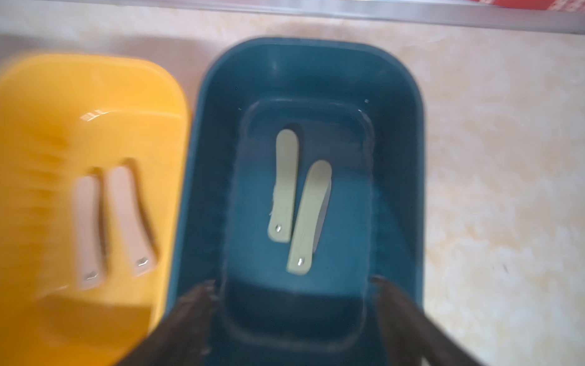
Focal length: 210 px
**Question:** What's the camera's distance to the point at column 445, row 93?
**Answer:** Somewhere near 22.1 centimetres.

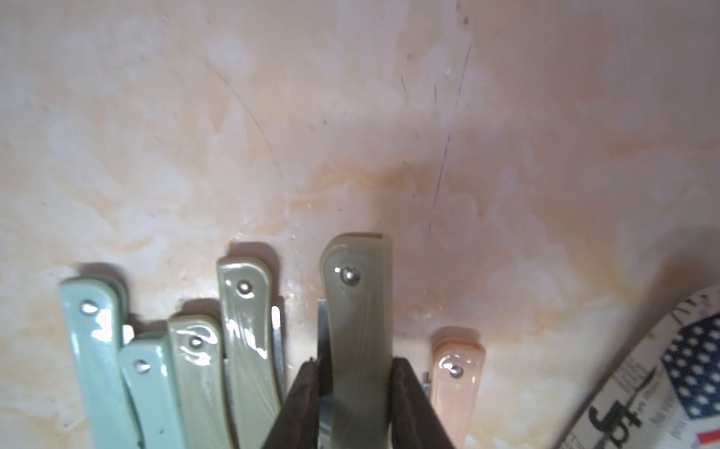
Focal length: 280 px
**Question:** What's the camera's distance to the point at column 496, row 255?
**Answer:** Somewhere near 12.2 centimetres.

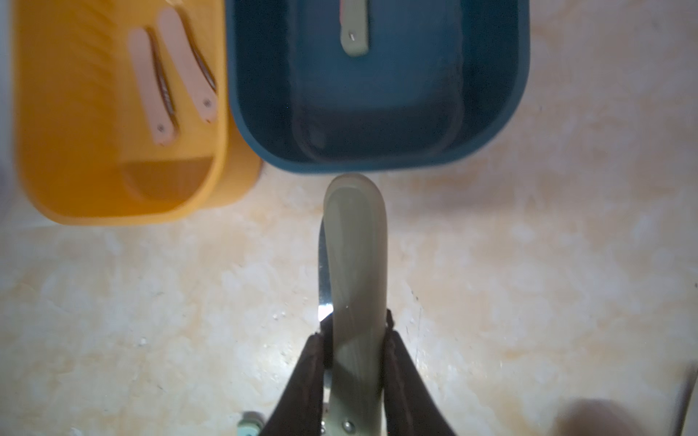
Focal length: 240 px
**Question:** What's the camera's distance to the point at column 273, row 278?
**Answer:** Somewhere near 21.3 centimetres.

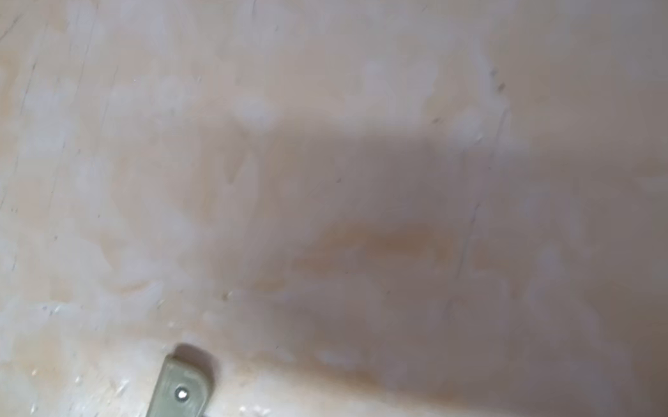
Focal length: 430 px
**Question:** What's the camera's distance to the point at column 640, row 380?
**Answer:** Somewhere near 16.7 centimetres.

